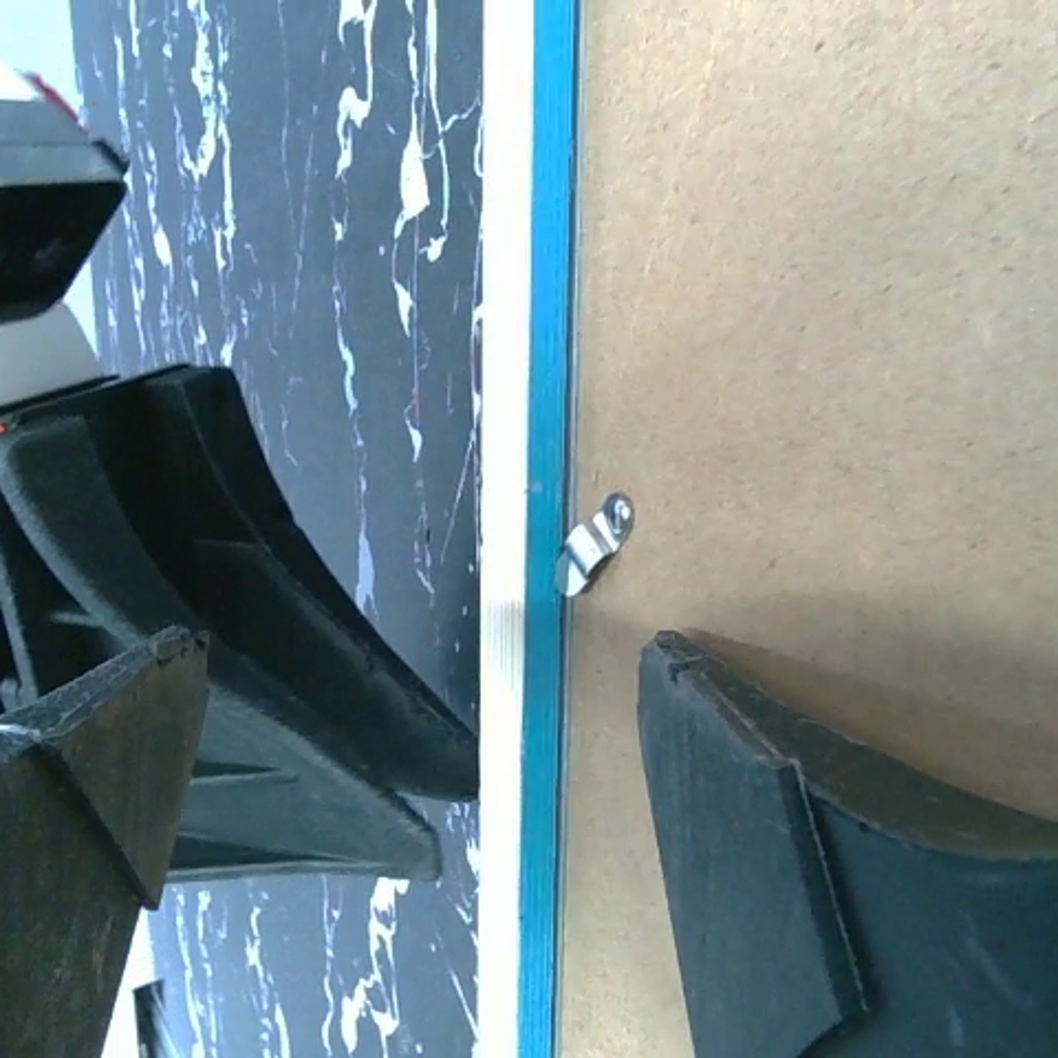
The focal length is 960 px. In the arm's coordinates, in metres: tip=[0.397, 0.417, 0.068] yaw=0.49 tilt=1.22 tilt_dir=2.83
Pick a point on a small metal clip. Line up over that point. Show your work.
Small metal clip: pixel (596, 538)
Going straight down, the gripper lands at: (597, 626)
Gap right in the image ~ 0.001 m
Gap up in the image ~ 0.017 m
Image right, in the arm's axes = (cos(yaw), sin(yaw)) = (cos(0.49), sin(0.49)) = (0.882, 0.471)
Image up, in the arm's axes = (-sin(yaw), cos(yaw)) = (-0.471, 0.882)
Move = gap right * image right + gap up * image up = 0.001 * (0.882, 0.471) + 0.017 * (-0.471, 0.882) = (-0.007, 0.015) m
Target = tip + move = (0.397, 0.417) + (-0.007, 0.015) = (0.390, 0.432) m
Distance to move = sqrt((-0.007)**2 + 0.015**2) = 0.017 m
Lined up to begin with (within 0.02 m)? 0.017 < 0.02, so yes
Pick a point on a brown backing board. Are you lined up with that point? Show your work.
Brown backing board: pixel (990, 232)
Going straight down, the gripper lands at: (597, 626)
Gap right in the image ~ 0.067 m
Gap up in the image ~ 0.056 m
Image right, in the arm's axes = (cos(yaw), sin(yaw)) = (cos(0.49), sin(0.49)) = (0.882, 0.471)
Image up, in the arm's axes = (-sin(yaw), cos(yaw)) = (-0.471, 0.882)
Move = gap right * image right + gap up * image up = 0.067 * (0.882, 0.471) + 0.056 * (-0.471, 0.882) = (0.033, 0.081) m
Target = tip + move = (0.397, 0.417) + (0.033, 0.081) = (0.430, 0.498) m
Distance to move = sqrt(0.033**2 + 0.081**2) = 0.087 m
Lined up (within 0.02 m)? 0.087 >= 0.02, so no
